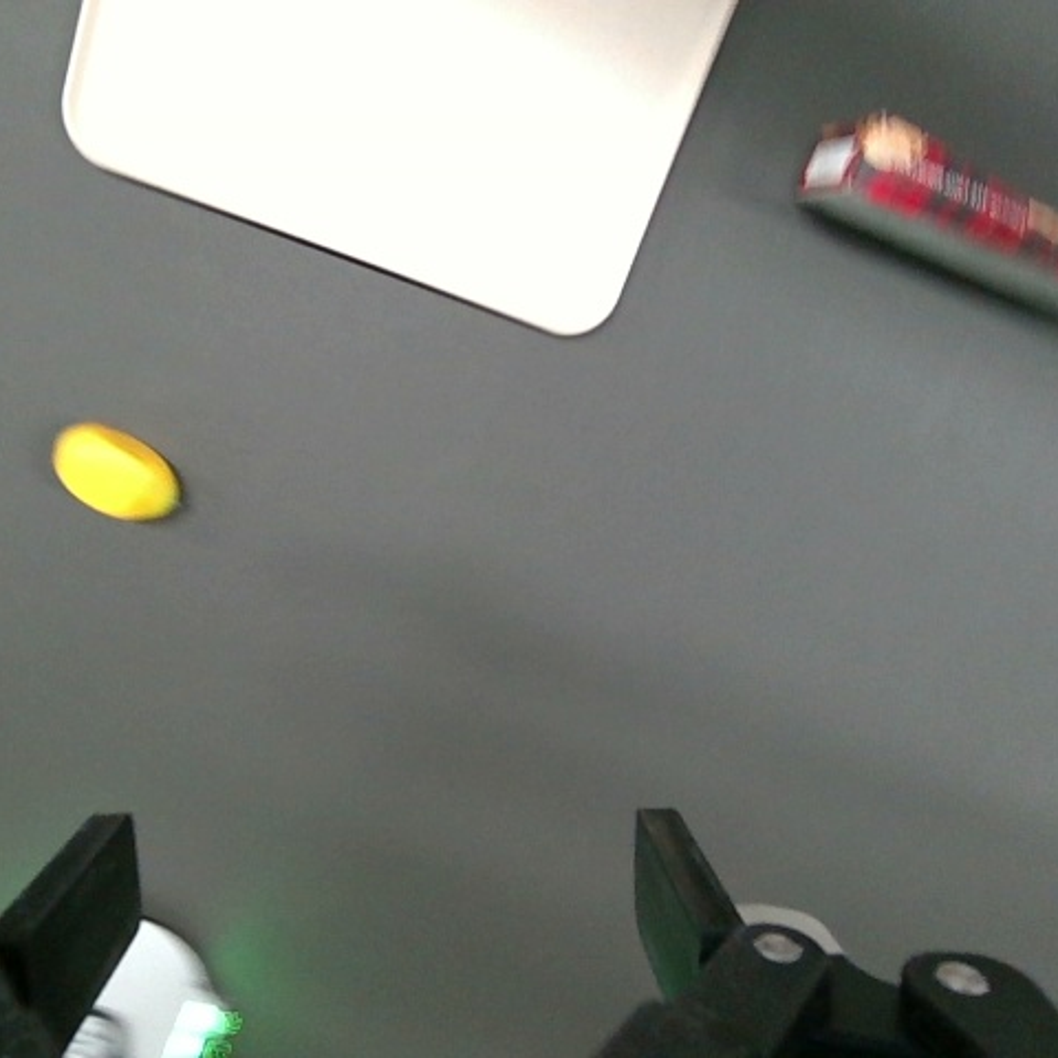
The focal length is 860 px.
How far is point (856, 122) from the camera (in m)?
0.545
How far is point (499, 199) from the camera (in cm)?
55.2
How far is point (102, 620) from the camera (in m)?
0.624
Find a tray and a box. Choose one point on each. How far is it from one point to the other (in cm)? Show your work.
Tray: at (393, 133), depth: about 54.2 cm
Box: at (959, 203), depth: about 51.5 cm
Offset in the image plane: about 34.9 cm
Depth offset = 54.2 - 51.5 = 2.7 cm
Straight-line distance = sqrt(offset in the image plane^2 + depth offset^2) = sqrt(34.9^2 + 2.7^2) = 35.0 cm
